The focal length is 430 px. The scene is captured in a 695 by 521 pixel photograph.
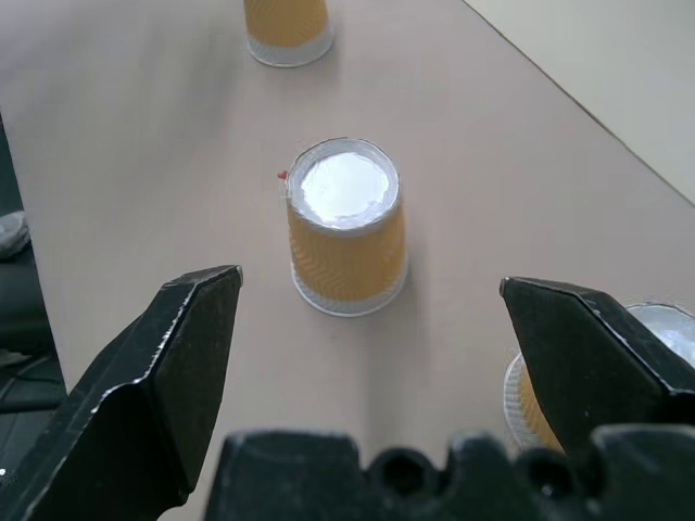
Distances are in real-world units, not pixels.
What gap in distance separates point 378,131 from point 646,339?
0.296 metres

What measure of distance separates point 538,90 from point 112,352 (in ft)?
1.271

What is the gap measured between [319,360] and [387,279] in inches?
2.54

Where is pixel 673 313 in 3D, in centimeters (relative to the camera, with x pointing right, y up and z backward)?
(12.7, -2.1, -16.2)

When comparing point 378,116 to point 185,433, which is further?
point 378,116

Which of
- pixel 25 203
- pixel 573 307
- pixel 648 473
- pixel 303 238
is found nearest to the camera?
pixel 648 473

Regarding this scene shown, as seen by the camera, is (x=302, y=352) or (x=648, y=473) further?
(x=302, y=352)

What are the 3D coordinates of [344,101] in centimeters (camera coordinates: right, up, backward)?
(0.1, 13.3, -35.6)

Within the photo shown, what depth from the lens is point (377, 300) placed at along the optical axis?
0.797 ft

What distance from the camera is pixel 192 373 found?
6.9 centimetres

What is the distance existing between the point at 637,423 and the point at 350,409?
19.0cm

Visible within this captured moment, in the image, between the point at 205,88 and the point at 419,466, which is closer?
the point at 419,466

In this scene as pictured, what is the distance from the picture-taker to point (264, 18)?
0.325 metres

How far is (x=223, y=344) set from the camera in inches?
3.41

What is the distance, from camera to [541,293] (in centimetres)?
8.5

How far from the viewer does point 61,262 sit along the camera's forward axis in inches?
11.48

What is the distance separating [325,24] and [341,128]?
3.55 inches

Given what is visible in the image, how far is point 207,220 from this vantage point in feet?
0.990

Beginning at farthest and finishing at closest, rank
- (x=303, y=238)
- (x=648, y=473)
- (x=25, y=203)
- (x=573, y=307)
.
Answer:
(x=25, y=203) > (x=303, y=238) > (x=573, y=307) > (x=648, y=473)

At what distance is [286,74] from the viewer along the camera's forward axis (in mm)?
372

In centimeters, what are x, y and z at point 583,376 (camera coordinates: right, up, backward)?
(4.1, -2.0, -7.2)

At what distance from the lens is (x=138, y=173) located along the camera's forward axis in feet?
1.068

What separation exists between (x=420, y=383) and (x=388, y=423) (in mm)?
29
